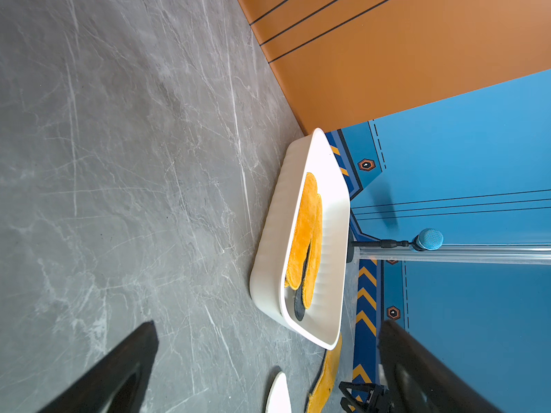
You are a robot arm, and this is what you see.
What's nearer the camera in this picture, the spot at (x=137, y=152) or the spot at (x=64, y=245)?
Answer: The spot at (x=64, y=245)
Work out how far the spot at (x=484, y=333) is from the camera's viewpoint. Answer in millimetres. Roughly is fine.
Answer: Approximately 705 millimetres
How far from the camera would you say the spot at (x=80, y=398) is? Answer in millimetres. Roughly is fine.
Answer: Approximately 57 millimetres
